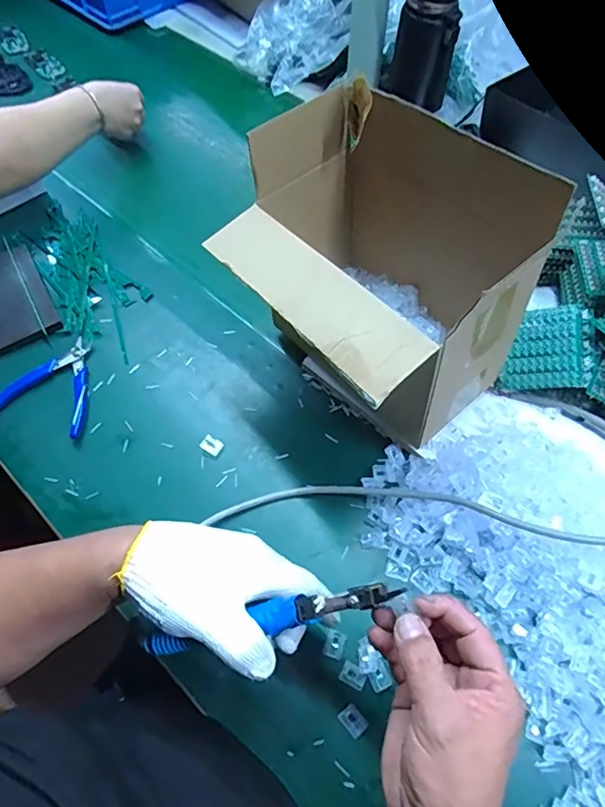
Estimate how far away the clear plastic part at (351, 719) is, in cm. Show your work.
Endpoints: (343, 709), (363, 733)
Actual size ≈ 2.6 cm
Apparent size = √((363 - 343)² + (733 - 709)²) = 31 px
Focal length ≈ 520 px
Distance = focal length · actual size / apparent size = 520 · 2.6 / 31 = 43.6 cm
